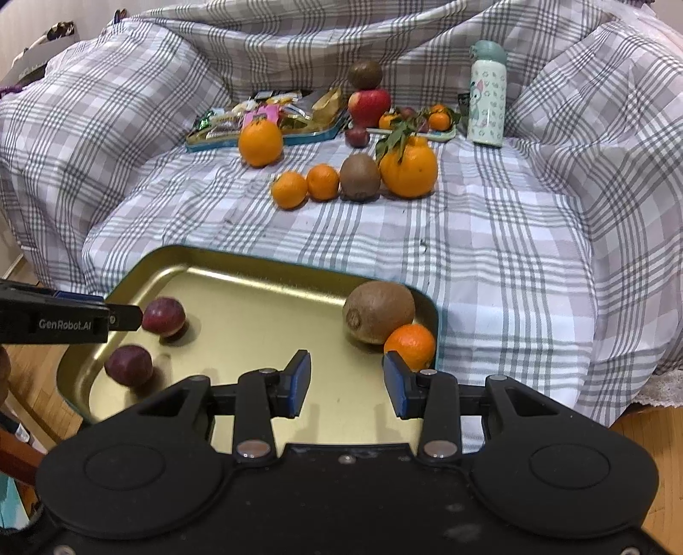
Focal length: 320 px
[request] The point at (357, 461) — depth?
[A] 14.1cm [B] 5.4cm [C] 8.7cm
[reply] B
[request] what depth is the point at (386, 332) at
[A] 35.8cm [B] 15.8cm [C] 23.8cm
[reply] C
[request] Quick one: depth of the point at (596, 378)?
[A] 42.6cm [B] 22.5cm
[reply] B
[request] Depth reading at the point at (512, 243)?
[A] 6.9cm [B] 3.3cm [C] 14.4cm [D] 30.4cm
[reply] D
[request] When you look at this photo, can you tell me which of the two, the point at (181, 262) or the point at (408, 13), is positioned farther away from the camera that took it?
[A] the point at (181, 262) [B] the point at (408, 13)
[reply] B
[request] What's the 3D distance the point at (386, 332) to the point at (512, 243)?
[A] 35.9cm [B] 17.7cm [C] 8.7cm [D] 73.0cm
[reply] B
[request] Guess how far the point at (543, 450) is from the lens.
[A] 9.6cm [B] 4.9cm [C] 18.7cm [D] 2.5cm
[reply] B
